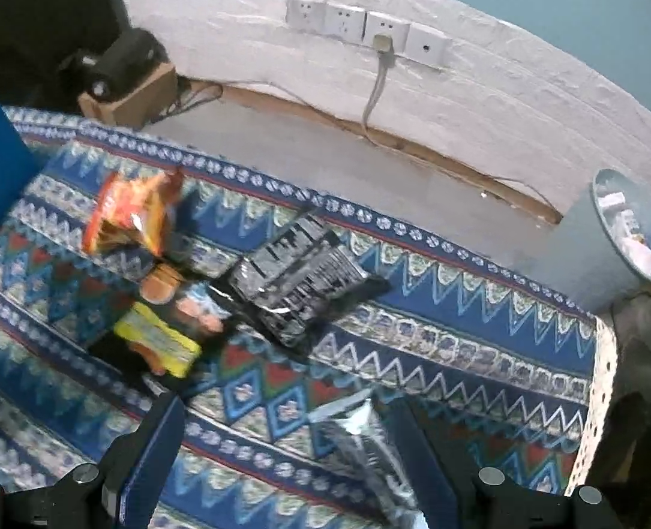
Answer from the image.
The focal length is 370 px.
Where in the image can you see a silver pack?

(375, 459)

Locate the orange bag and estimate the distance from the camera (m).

(132, 213), 0.251 metres

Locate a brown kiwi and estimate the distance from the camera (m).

Not in the image.

